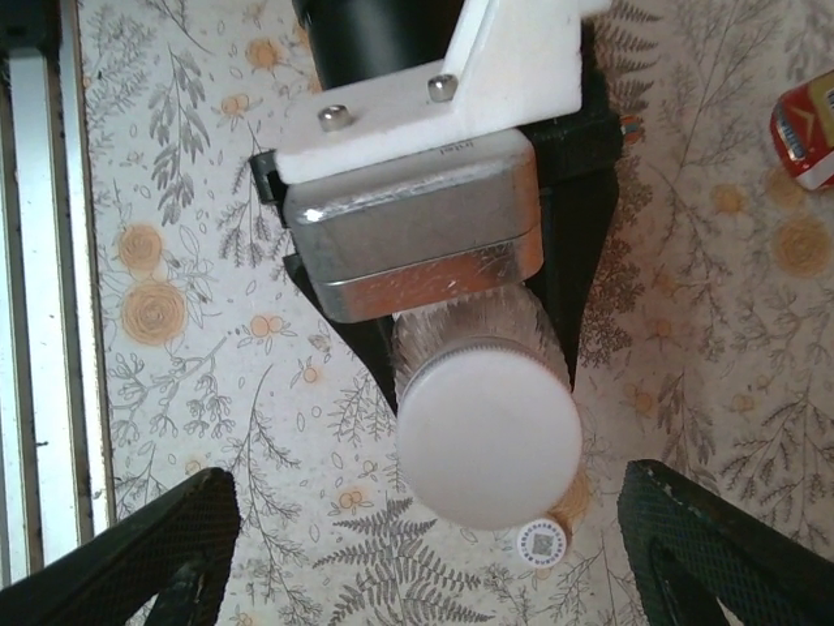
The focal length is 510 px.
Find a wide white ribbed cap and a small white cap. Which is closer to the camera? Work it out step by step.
Wide white ribbed cap: pixel (489, 438), depth: about 10.1 cm
Small white cap: pixel (540, 540), depth: about 29.2 cm
Comparison: 10.1 < 29.2
Closer: wide white ribbed cap
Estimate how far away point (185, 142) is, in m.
0.311
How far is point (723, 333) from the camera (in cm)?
31.3
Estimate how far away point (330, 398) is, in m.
0.305
